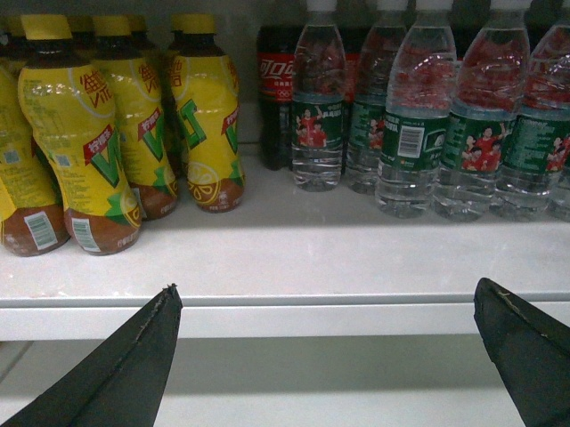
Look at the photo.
depth check: the cola bottle at 277,90 vs the shelf lip at 312,316, which is farther
I think the cola bottle.
Estimate how far the surface at 200,177 lies from the shelf lip at 312,316 in the physical scene. Answer in mm.
Somewhere around 196 millimeters.
closer to camera: the surface at 124,257 or the surface at 93,324?
It looks like the surface at 93,324 is nearer.
Please determine how far apart the surface at 124,257 and the surface at 300,169 are. Answer in mm.
Somewhere around 232 millimeters.
Find the distance between the surface at 300,169 and the camera. Answer in mm.
It's 461 millimeters away.
Under 230 millimeters from the camera, the surface at 200,177? (Y/N)
N.
